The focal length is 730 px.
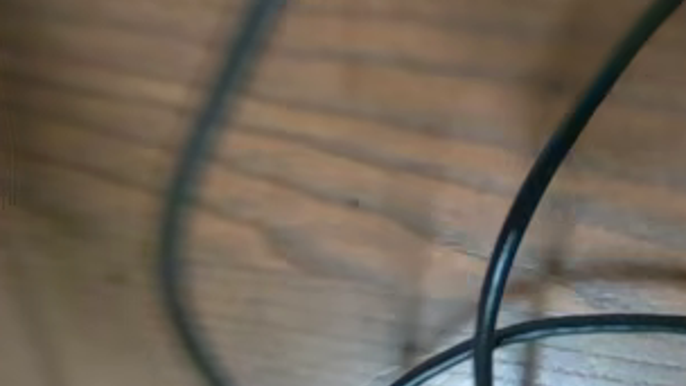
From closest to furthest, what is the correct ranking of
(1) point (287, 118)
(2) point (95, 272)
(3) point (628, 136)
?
1. (3) point (628, 136)
2. (1) point (287, 118)
3. (2) point (95, 272)

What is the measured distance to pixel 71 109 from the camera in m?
0.254

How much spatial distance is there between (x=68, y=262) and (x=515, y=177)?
155 mm

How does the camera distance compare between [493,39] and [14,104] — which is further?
[14,104]

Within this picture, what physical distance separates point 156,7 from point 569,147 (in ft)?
0.439

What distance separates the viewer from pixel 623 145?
0.588ft

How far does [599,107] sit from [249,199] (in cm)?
10.5

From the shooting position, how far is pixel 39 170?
0.855 ft

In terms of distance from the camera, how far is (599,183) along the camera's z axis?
7.16 inches

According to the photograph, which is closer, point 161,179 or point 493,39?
point 493,39

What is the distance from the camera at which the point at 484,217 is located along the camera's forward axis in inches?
7.68

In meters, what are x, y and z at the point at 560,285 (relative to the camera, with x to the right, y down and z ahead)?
(0.057, 0.024, 0.186)

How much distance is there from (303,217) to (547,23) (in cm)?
8.7

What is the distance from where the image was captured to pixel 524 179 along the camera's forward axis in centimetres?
18.8

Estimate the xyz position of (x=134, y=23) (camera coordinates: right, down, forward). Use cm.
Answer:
(-6.4, -5.2, 24.2)

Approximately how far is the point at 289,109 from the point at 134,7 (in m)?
0.063

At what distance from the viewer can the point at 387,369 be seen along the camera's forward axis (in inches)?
8.19

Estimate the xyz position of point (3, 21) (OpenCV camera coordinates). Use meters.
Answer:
(-0.112, -0.057, 0.265)

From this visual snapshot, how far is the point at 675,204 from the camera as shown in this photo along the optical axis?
17.4cm

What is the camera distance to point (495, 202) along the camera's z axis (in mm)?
193

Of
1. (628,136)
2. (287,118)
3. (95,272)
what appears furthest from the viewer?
(95,272)

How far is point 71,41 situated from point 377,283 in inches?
5.12

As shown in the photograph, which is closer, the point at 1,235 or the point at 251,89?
the point at 251,89
